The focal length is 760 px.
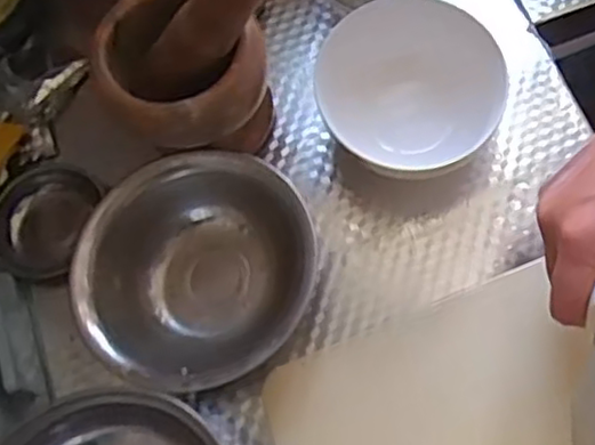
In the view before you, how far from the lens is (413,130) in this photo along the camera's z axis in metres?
0.526

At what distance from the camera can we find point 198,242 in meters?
0.541

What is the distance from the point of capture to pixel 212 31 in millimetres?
437

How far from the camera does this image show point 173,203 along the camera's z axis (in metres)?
0.521

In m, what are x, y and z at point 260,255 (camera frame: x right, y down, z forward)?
(-0.022, 0.020, 0.525)

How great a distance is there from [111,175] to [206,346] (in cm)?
16.0

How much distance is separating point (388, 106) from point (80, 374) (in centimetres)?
26.1

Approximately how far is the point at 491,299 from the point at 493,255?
0.098 ft

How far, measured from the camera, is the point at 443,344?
20.10 inches

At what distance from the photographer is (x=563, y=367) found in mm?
493

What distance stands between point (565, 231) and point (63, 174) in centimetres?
34.5

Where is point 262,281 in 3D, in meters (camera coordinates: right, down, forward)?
(-0.021, 0.037, 0.525)

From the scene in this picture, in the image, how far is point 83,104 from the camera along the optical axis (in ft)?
1.936

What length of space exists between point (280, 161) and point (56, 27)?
20.3cm

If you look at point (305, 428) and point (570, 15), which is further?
point (570, 15)

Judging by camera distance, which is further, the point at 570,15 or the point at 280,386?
the point at 570,15

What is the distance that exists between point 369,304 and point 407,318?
27 mm

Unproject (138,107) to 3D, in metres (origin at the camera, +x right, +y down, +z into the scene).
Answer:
(-0.092, -0.070, 0.471)

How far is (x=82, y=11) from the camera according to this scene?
0.607 m

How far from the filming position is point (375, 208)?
536 mm

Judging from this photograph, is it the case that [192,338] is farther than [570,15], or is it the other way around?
[570,15]
